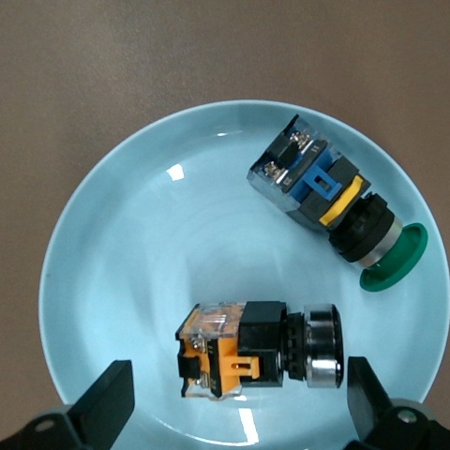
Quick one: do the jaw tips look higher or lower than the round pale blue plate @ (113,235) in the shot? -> lower
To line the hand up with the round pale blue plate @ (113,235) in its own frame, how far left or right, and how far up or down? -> 62mm left and 58mm up
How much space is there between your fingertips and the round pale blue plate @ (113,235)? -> 86mm
